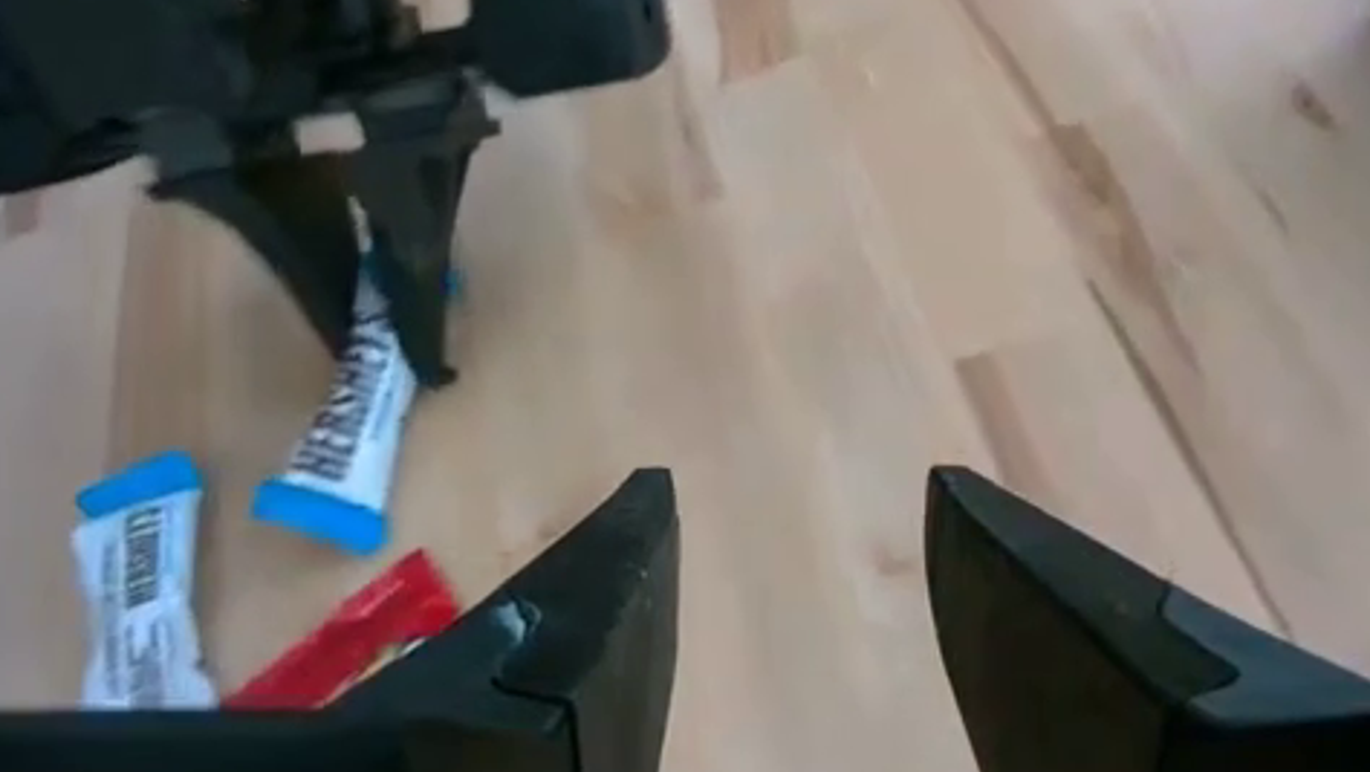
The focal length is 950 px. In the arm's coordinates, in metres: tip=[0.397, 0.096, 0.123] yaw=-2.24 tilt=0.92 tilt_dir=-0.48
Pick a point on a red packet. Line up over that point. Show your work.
Red packet: at (403, 608)
Going straight down, the gripper lands at: (912, 723)
Offset right in the image ~ -0.129 m
Offset up in the image ~ 0.031 m
Image right, in the arm's axes = (cos(yaw), sin(yaw)) = (cos(-2.24), sin(-2.24)) = (-0.620, -0.784)
Image up, in the arm's axes = (-sin(yaw), cos(yaw)) = (0.784, -0.620)
Move = offset right * image right + offset up * image up = -0.129 * (-0.620, -0.784) + 0.031 * (0.784, -0.620) = (0.104, 0.082) m
Goal = tip + move = (0.397, 0.096) + (0.104, 0.082) = (0.501, 0.178) m
Distance to move = sqrt(0.104**2 + 0.082**2) = 0.132 m
Lined up before moving (within 0.02 m)? 0.132 >= 0.02, so no
